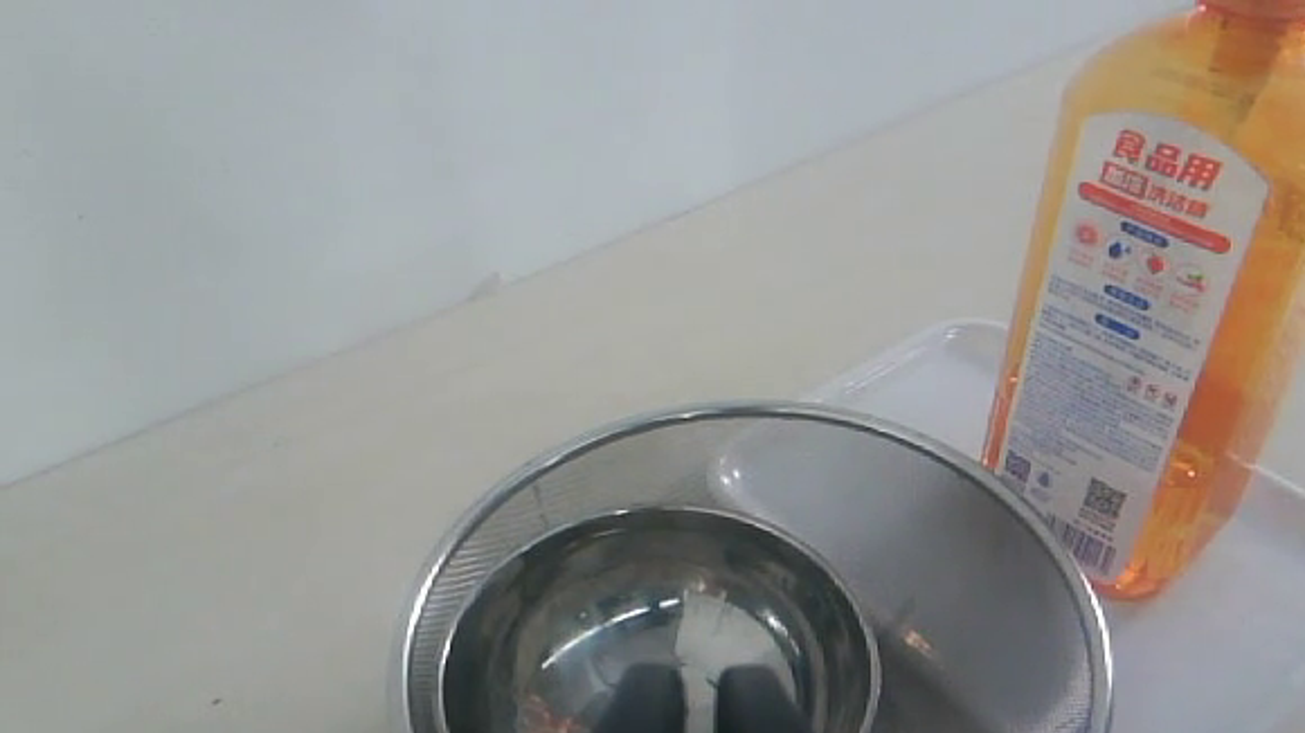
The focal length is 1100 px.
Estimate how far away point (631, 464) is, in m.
0.408
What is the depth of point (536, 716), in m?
0.356
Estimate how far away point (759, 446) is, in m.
0.426
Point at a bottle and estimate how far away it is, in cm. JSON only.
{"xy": [1171, 293], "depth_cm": 35.1}
